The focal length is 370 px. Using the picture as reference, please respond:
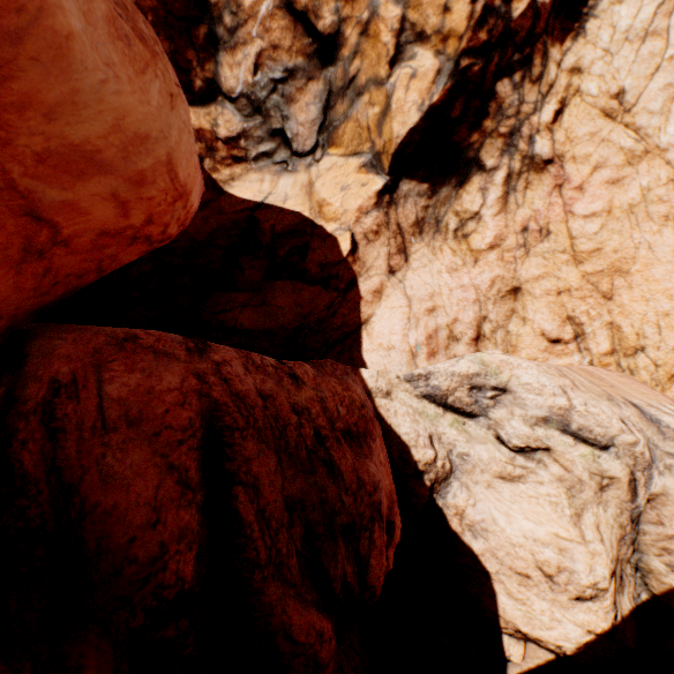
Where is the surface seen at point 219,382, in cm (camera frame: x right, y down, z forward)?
(-189, 74, 589)

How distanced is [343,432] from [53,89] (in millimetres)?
5761

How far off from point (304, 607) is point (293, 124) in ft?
48.4

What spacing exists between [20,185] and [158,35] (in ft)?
39.3

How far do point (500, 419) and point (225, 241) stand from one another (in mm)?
9703

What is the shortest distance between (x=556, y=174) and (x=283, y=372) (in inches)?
458

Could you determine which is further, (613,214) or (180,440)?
(613,214)

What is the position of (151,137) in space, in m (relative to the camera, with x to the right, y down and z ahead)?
(-2.43, -2.60, 4.78)

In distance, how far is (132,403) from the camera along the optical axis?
4802 mm

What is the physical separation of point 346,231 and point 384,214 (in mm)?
1628

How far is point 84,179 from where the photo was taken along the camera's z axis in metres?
4.26

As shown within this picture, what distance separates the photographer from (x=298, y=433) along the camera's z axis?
6073 millimetres

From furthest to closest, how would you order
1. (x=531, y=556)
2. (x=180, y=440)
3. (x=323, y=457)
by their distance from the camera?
(x=531, y=556)
(x=323, y=457)
(x=180, y=440)

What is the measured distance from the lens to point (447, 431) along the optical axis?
959 cm

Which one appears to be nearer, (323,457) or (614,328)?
(323,457)

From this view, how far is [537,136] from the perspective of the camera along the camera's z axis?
12.4 m

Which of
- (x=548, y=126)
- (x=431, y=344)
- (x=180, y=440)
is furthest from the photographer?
(x=548, y=126)

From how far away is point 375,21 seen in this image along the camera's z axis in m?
11.4

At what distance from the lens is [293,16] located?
12386 mm

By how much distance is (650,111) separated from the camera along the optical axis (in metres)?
12.7

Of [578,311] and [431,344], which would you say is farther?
[578,311]

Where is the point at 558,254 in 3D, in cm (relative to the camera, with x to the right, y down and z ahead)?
(742, -277, 1265)

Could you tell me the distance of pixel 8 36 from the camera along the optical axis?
2.72m
